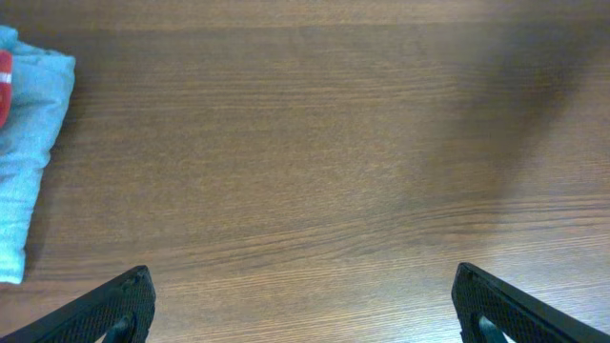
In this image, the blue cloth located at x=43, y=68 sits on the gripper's left.
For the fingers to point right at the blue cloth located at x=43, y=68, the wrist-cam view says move up.
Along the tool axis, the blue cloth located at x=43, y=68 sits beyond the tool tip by 22.1 cm.
